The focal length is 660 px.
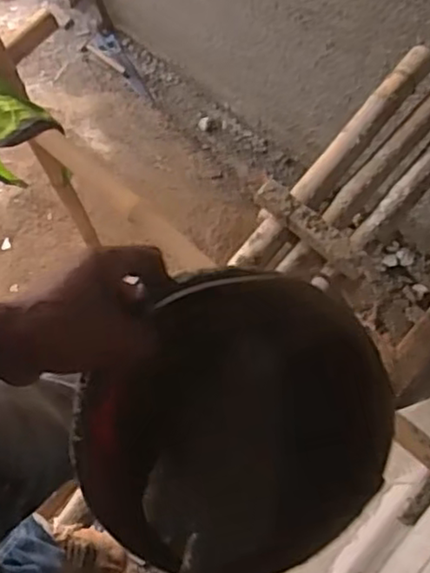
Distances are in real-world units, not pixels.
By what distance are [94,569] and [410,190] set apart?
0.952 m

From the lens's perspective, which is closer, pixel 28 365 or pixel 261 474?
pixel 28 365

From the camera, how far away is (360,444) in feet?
1.566

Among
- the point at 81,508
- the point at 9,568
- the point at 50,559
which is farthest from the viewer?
the point at 81,508

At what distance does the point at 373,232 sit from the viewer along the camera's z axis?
1.380 meters

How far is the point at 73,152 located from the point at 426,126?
0.765m

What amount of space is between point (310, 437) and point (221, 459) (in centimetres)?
6.7

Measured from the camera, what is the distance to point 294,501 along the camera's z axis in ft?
1.550

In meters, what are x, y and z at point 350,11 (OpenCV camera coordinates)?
(0.465, -0.944, 2.375)

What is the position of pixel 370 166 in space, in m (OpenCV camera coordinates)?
(0.318, -0.245, 1.394)

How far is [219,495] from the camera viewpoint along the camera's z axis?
0.476 metres

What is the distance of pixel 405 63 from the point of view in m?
1.421

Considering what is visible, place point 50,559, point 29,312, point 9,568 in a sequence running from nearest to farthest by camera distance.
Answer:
point 29,312, point 9,568, point 50,559

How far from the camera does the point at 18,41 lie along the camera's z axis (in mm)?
1615

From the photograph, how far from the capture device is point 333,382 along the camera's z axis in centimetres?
48.0

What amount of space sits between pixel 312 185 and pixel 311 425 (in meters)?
0.974

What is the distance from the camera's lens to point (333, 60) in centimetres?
264.4

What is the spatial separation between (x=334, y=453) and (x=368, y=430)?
30 millimetres

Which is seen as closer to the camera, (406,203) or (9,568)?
(9,568)

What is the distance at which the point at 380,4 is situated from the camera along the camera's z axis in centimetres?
225.1

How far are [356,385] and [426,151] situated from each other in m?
1.040

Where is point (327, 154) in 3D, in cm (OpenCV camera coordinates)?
(23.1, -27.0, 139.3)

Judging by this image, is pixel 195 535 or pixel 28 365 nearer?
pixel 28 365
